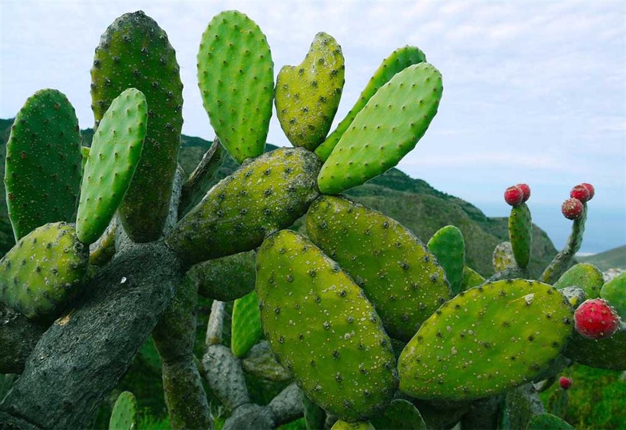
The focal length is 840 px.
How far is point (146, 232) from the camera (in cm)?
121.3
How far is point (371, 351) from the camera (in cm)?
106.8
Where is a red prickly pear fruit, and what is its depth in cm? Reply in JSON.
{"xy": [596, 319], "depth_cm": 102.4}
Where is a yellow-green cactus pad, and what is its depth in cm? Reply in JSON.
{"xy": [323, 328], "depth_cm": 108.0}
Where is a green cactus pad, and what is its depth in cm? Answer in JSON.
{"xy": [164, 101], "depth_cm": 117.4}
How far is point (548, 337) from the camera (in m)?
1.04
